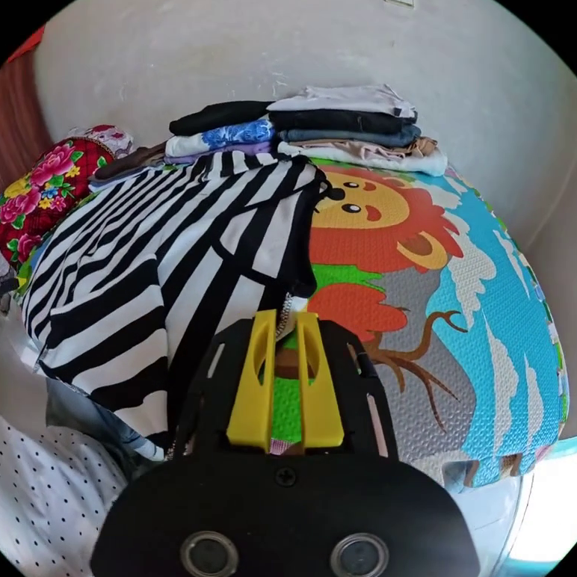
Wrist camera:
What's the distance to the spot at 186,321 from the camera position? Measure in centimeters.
approximately 21.8 cm
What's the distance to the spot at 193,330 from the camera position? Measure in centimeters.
approximately 21.1 cm
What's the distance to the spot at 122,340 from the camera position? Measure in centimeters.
approximately 20.2 cm
